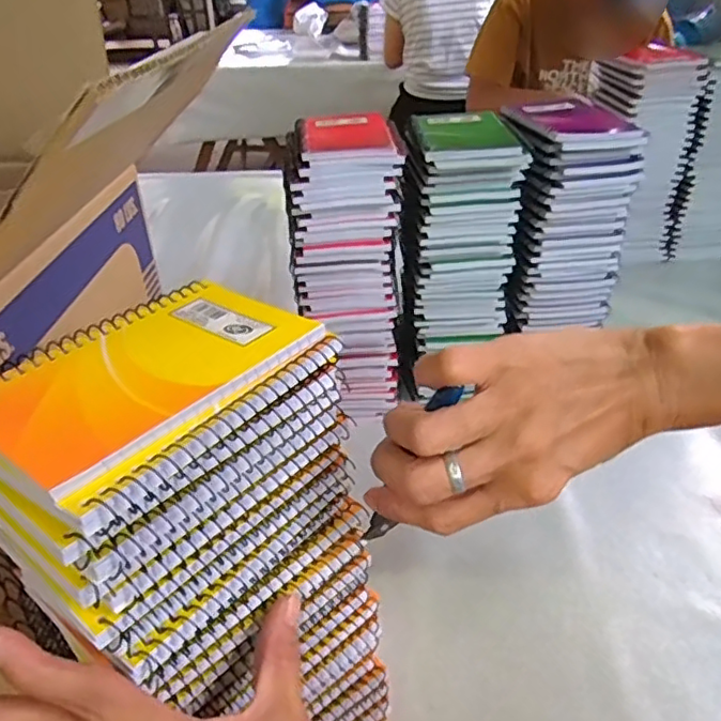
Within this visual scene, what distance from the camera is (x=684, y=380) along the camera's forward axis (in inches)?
10.81

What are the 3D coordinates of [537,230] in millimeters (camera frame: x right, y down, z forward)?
(168, -124, 593)

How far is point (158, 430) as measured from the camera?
0.220 meters

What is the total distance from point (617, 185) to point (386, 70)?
7.112ft

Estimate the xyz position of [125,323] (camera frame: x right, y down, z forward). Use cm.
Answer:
(-10.7, -1.7, 28.3)

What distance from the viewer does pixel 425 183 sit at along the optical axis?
0.550 m

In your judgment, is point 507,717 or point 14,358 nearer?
point 14,358

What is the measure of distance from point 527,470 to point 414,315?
14.98 inches

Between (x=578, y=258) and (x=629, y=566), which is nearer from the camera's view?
(x=629, y=566)

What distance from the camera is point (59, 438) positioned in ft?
0.704

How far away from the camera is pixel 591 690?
421 millimetres

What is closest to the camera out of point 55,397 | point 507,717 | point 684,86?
point 55,397

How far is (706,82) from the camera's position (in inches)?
32.52

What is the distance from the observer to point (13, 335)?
30.7 cm

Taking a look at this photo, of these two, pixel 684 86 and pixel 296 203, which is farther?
pixel 684 86

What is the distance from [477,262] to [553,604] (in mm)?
304

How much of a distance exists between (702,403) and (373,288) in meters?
0.361

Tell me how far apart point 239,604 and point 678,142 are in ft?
2.868

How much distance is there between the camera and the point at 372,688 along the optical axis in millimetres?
362

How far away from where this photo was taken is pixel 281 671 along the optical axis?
0.267 meters

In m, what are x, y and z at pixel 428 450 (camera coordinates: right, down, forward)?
(0.028, 0.037, 0.258)

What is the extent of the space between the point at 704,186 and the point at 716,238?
89 millimetres

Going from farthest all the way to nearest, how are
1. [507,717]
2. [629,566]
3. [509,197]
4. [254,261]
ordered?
[254,261]
[509,197]
[629,566]
[507,717]
